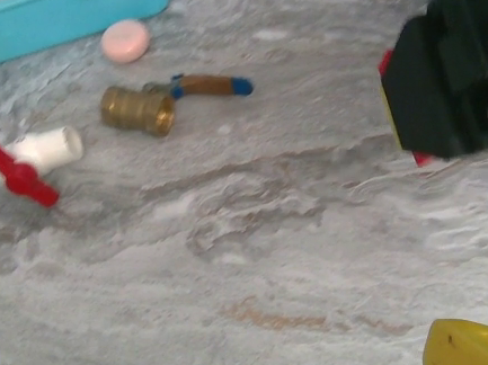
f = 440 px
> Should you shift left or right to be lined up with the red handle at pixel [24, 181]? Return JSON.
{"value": "left"}
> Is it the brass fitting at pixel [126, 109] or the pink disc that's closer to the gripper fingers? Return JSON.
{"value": "brass fitting"}
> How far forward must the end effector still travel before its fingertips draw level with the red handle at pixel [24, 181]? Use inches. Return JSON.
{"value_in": 9.6}
